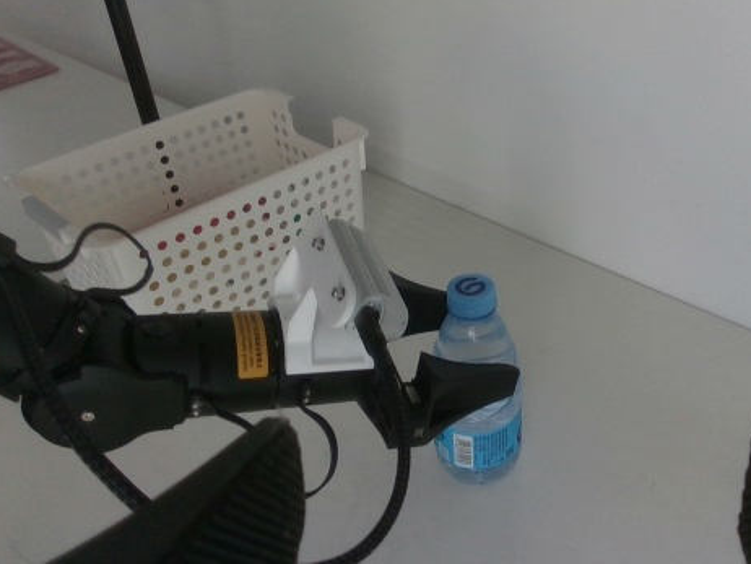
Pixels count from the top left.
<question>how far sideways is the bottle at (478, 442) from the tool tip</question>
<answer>0.011 m left</answer>
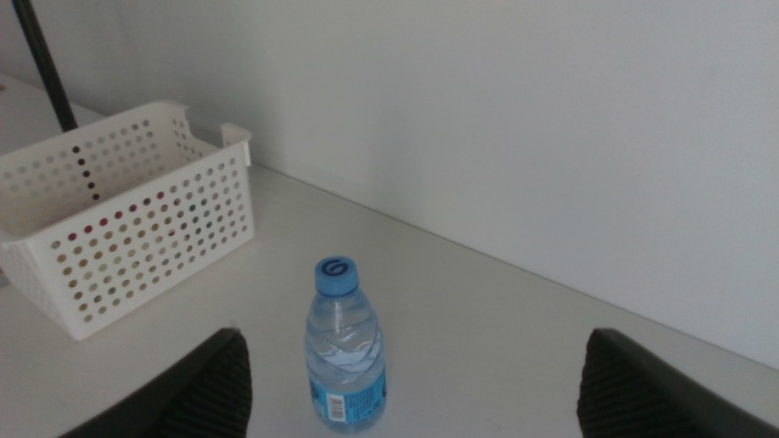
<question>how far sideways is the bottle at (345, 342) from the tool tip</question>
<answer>0.038 m left</answer>
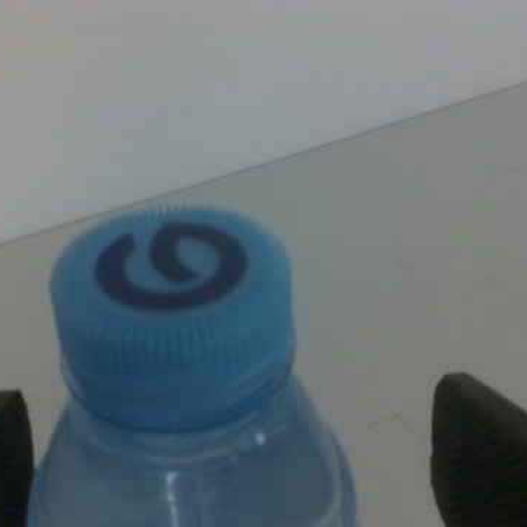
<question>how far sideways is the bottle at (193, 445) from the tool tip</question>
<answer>0.013 m left</answer>
